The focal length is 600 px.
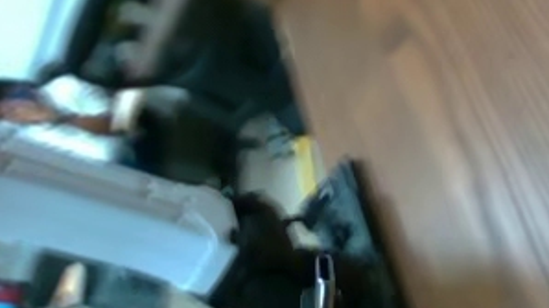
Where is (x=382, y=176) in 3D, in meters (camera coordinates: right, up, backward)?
(0.104, -0.021, -0.563)

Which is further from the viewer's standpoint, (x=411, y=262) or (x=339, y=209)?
(x=339, y=209)

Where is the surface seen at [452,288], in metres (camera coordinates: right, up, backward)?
(0.136, -0.102, -0.444)

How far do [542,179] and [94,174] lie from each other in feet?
0.964

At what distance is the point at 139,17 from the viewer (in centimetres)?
228.9

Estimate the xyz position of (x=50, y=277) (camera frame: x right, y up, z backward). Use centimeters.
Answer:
(-62.7, -34.9, -173.7)

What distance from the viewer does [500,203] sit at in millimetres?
421

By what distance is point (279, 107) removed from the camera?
1730mm

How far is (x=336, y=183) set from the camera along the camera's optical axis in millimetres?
589

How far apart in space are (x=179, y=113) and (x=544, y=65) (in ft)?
7.375

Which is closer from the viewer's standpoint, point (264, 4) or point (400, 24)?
point (400, 24)

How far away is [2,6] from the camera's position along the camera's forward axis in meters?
2.431

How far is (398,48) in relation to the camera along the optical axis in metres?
0.590

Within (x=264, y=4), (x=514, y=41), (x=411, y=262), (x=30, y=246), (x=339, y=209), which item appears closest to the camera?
(x=30, y=246)

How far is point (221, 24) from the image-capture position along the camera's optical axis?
163.7 cm

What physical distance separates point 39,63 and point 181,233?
7.940ft

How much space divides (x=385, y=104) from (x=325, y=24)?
0.675ft

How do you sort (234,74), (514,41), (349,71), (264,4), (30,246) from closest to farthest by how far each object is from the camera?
(30,246)
(514,41)
(349,71)
(264,4)
(234,74)

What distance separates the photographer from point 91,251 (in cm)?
37.8

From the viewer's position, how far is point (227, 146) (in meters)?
2.710

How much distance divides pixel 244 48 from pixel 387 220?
1168 mm

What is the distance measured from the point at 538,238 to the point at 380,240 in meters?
0.166

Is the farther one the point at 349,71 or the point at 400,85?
the point at 349,71
